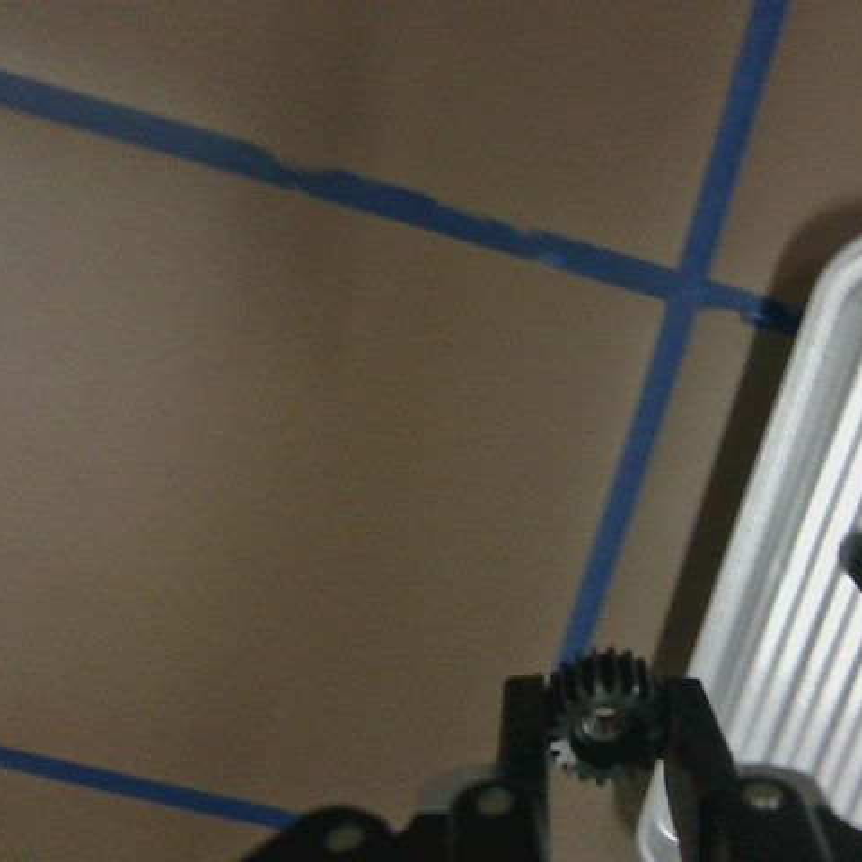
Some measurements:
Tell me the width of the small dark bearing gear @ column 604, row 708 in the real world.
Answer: 1.9 centimetres.
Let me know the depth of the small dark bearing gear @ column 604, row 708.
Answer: 14.3 centimetres.
